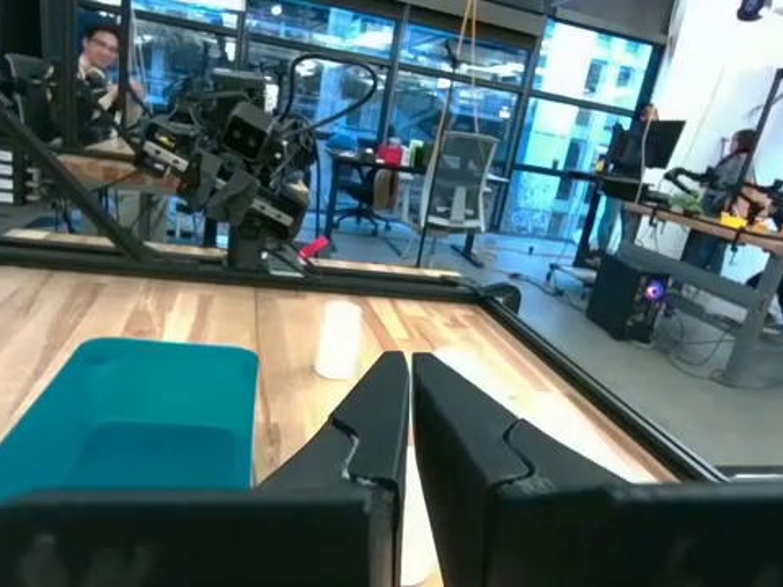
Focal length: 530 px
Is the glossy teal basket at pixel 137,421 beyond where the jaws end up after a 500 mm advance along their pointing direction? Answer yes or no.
no
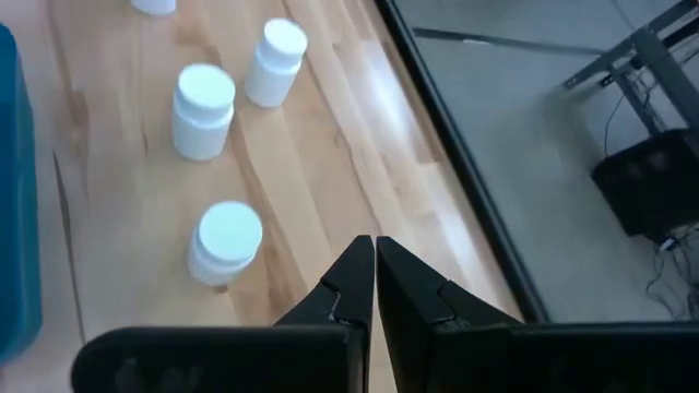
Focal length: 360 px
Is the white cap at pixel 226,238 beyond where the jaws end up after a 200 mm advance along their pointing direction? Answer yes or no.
no
